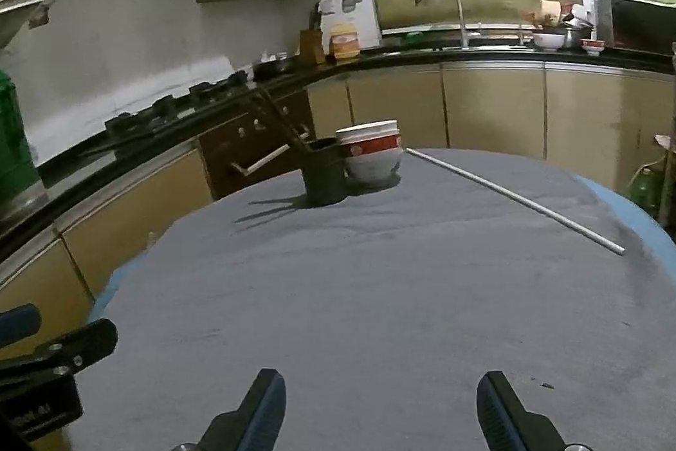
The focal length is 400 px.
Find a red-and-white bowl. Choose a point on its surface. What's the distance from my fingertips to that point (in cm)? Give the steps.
Where the fingertips would meet: at (378, 380), depth ~ 12.9 cm
Red-and-white bowl: at (372, 148), depth ~ 63.6 cm
Forward = object depth - fingertip depth = 63.6 - 12.9 = 50.7 cm
Right of the fingertips ~ -0.7 cm
Down from the fingertips ~ -24.2 cm
Distance = sqrt(forward**2 + right**2 + down**2) = sqrt(50.7**2 + (-0.7)**2 + (-24.2)**2) = 56.2 cm
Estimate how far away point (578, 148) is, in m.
1.365
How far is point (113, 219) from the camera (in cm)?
67.0
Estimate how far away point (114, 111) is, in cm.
109.7
